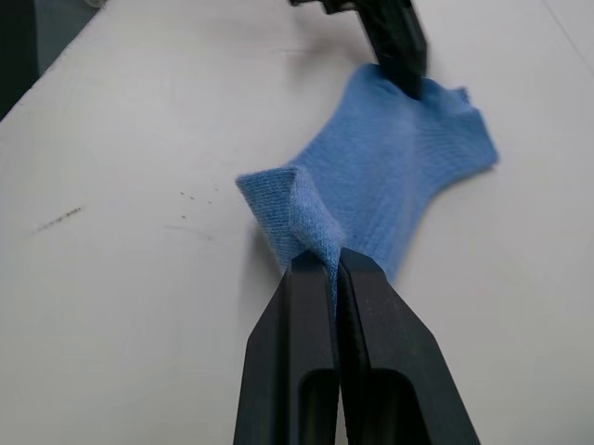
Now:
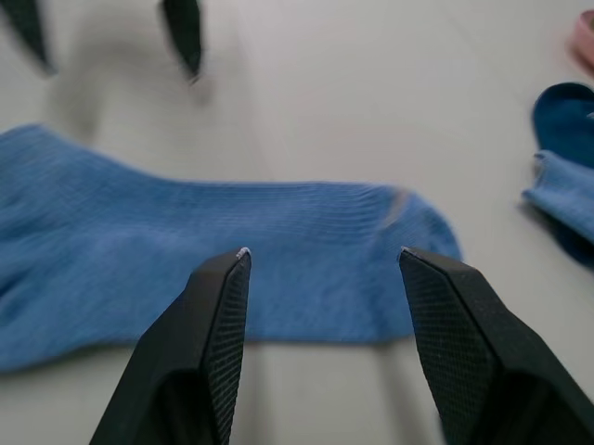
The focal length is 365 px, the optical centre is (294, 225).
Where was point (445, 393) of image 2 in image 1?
on the gripper
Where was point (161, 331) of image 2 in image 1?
on the gripper
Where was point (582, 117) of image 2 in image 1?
out of view
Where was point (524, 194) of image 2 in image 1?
out of view
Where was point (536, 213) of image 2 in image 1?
out of view
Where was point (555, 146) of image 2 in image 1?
out of view
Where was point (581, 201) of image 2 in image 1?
out of view
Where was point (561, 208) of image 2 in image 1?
out of view
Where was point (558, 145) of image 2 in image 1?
out of view
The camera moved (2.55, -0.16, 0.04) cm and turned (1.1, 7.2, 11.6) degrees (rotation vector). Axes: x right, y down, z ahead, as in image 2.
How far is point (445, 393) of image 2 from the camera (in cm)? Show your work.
Match in image 1: it moves with the camera, so can't triangulate
Depth ~ 7.5 cm
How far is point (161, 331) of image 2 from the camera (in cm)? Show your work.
Match in image 1: it moves with the camera, so can't triangulate
Depth ~ 6.5 cm
